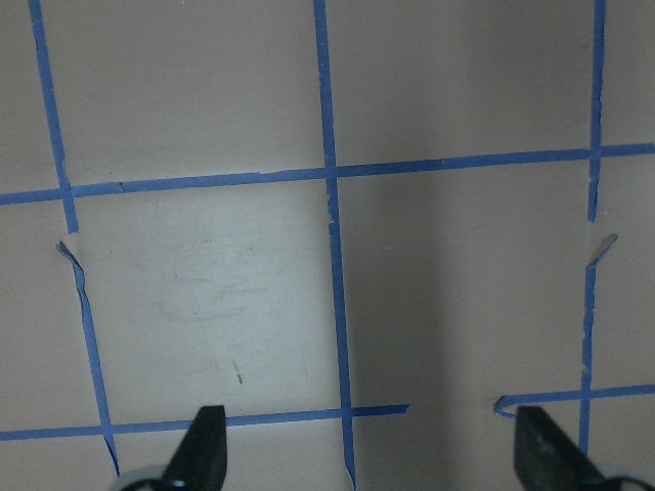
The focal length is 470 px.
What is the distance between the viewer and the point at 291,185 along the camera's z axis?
0.436 metres

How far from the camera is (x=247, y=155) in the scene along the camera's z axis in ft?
1.410

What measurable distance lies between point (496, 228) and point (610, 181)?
0.113 metres

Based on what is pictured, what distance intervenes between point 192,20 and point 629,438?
1.940 ft

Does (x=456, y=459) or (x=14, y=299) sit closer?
(x=14, y=299)

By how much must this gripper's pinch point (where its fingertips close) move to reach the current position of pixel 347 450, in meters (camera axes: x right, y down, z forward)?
(0.004, 0.155, 0.330)

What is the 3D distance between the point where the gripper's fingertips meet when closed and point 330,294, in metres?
0.297

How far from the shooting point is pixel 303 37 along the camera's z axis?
1.344 ft

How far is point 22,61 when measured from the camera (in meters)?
0.411

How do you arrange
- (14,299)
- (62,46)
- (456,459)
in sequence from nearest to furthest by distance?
(62,46), (14,299), (456,459)

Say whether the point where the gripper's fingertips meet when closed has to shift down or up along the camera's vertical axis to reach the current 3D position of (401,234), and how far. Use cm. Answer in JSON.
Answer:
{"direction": "up", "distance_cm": 6.8}

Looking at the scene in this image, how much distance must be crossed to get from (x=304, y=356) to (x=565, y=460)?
1.212ft

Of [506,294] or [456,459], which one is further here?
[456,459]

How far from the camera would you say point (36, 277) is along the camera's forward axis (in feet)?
1.471

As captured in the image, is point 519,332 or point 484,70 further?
point 519,332

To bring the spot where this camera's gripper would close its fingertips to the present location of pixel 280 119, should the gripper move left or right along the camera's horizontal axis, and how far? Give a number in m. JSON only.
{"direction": "left", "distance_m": 0.057}

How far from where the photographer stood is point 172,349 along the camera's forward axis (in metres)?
0.465

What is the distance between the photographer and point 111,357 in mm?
466

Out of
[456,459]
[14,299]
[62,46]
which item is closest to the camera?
[62,46]

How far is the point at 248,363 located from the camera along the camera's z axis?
1.541ft

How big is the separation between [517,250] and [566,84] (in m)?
0.155

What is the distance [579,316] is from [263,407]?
12.89 inches

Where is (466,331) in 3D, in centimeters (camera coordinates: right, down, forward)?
(13.2, 8.6, 46.7)

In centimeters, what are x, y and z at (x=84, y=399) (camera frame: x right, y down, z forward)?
(-24.8, 15.6, 47.4)

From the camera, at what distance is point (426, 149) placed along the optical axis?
0.432 m

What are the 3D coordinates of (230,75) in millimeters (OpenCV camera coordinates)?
(-89, -149, 415)

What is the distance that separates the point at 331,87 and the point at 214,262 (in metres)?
0.194
